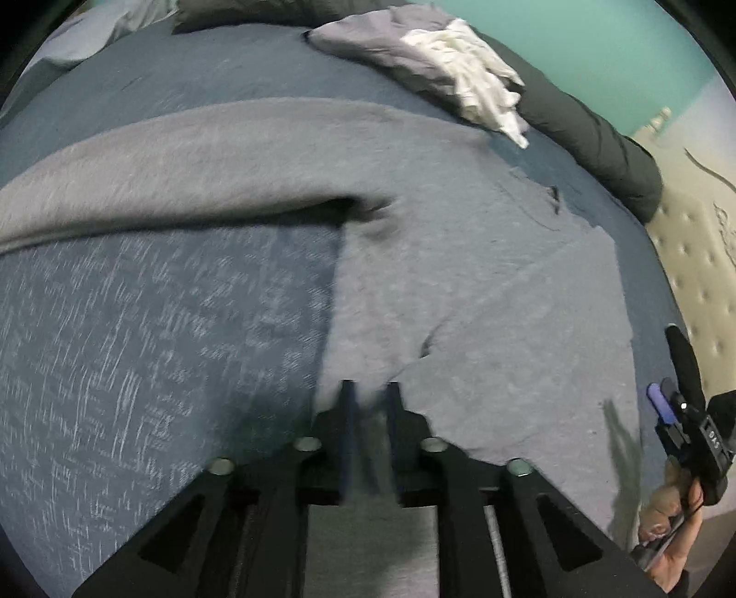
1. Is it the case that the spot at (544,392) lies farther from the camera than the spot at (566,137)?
no
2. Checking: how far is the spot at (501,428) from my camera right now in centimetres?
Looking through the camera, the spot at (501,428) is about 17.3 centimeters away.
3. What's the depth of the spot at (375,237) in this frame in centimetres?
The depth of the spot at (375,237) is 20.3 centimeters.
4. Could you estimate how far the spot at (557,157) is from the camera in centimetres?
The camera sees the spot at (557,157) at a depth of 61.1 centimeters.
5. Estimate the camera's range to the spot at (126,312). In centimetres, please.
From where the picture was taken, the spot at (126,312) is about 12.2 centimeters away.
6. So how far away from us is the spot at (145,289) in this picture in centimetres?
The spot at (145,289) has a depth from the camera of 13.2 centimeters.
